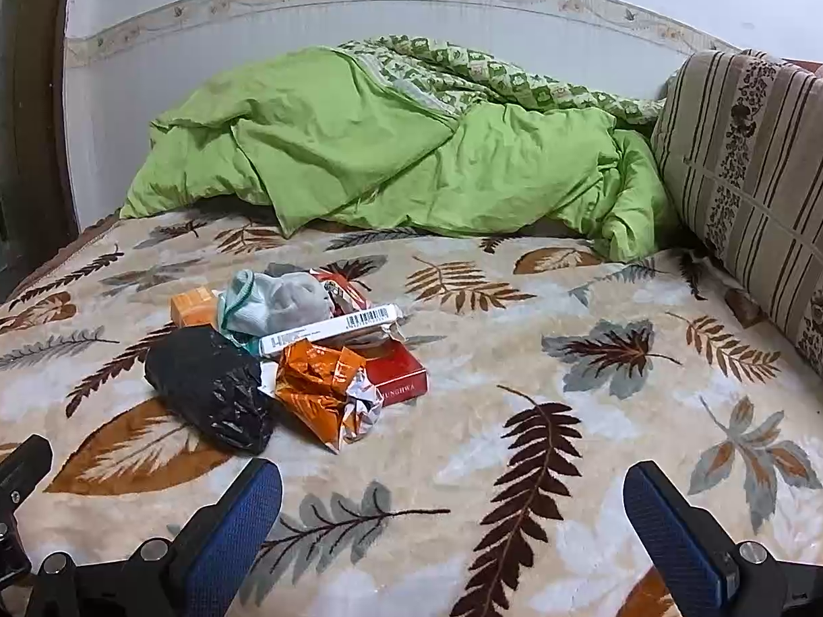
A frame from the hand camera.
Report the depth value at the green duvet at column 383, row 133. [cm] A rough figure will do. I'd estimate 63 cm.
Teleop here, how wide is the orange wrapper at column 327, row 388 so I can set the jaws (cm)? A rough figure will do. Around 6 cm, I'd say.
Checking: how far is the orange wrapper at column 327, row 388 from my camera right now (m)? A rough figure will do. I'd say 0.26 m.
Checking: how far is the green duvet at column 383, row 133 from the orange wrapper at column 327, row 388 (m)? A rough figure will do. About 0.53 m, straight-line.
